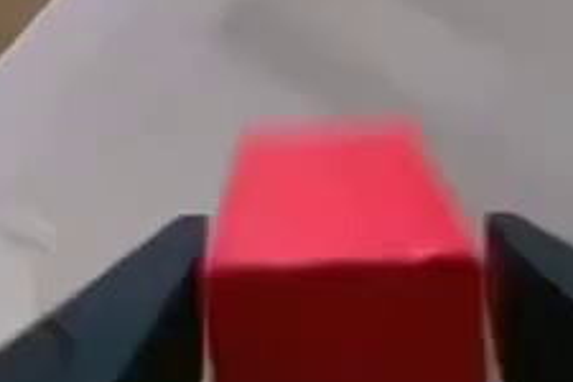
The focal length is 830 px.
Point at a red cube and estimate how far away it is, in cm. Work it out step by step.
Location: (347, 314)
Endpoints: (207, 324), (485, 315)
Size in the image = √((485 − 207)² + (324 − 315)²) = 278 px
Physical size ≈ 2.8 cm
Distance from the camera = focal length × physical size ÷ size in the image = 830 × 2.8 ÷ 278 = 8.4 cm
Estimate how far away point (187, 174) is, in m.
0.22
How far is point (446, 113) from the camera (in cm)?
21.1
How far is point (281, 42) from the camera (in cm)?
22.7
